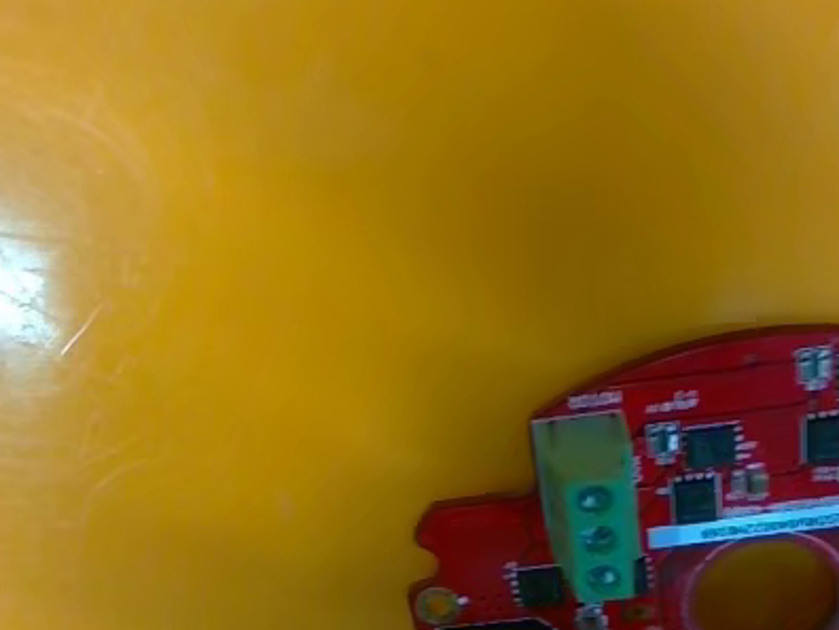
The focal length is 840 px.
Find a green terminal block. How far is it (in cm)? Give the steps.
Position in the image: (587, 480)
Opposite edges: (579, 418), (602, 601)
Size in the image = √((602 − 579)² + (601 − 418)²) = 184 px
True size ≈ 2.0 cm
Depth = focal length × true size / size in the image = 840 × 2.0 / 184 = 9.1 cm
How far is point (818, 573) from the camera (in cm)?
10.5
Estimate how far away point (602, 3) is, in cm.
7.9
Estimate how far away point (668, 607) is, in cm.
10.7
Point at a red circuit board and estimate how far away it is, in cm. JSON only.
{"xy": [768, 391], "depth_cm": 9.6}
